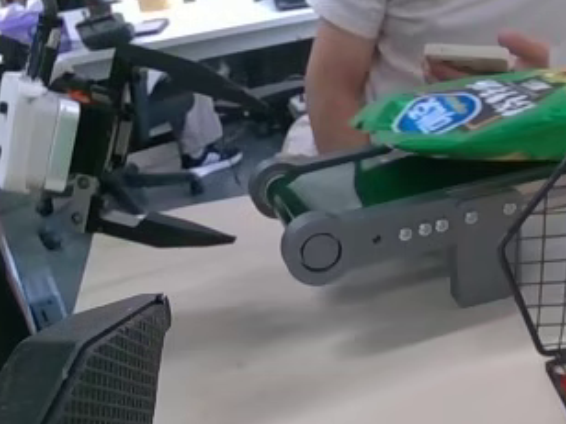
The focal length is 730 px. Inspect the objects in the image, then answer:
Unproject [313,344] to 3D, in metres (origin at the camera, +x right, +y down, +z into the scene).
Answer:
(0.018, 0.076, 0.408)

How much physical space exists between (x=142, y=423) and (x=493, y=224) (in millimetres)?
349

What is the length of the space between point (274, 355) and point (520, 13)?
0.667 m

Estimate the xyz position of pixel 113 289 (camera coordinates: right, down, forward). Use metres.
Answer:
(-0.118, 0.055, 0.520)

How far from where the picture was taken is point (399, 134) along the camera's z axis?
429 millimetres

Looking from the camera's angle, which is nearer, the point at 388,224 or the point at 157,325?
the point at 157,325

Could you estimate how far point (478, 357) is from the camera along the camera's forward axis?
369 millimetres

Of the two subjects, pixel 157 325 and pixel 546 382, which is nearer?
pixel 157 325

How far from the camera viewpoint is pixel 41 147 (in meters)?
0.355

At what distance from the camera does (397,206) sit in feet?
1.298

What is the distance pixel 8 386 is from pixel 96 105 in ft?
1.043

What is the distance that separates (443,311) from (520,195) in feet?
0.264

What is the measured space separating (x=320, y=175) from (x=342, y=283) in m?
0.072

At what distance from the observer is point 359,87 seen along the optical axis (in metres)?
0.967

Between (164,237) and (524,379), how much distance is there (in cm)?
21.6

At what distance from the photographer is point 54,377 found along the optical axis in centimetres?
7.0

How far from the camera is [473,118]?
1.343 ft

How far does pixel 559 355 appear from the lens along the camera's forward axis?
0.354 metres

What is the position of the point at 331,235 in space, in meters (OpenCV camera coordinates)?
(0.027, 0.013, 0.390)

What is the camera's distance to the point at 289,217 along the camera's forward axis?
0.440 m
